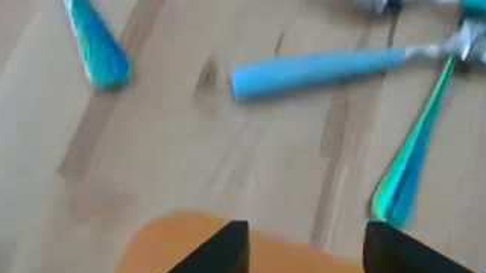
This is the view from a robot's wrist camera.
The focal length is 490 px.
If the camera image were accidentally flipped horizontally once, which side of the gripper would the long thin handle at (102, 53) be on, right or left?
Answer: Right
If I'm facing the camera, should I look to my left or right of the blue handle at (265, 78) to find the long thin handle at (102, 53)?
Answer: Right
